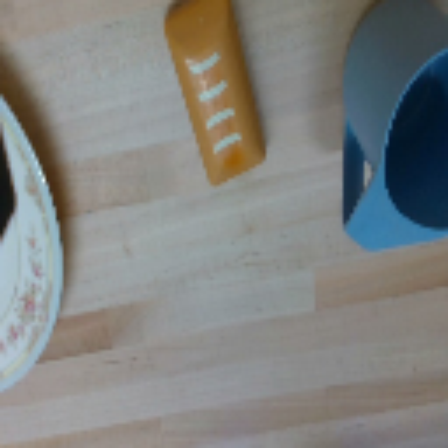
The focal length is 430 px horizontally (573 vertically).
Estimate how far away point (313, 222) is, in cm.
35.7
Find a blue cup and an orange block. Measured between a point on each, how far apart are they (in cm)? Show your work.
Blue cup: pixel (400, 131), depth ~ 31.9 cm
Orange block: pixel (218, 96), depth ~ 29.4 cm
Offset in the image plane ~ 13.4 cm
Depth offset = 31.9 - 29.4 = 2.5 cm
Straight-line distance = sqrt(offset in the image plane**2 + depth offset**2) = sqrt(13.4**2 + 2.5**2) = 13.6 cm
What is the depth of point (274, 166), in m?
0.34
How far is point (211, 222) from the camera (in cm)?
35.5
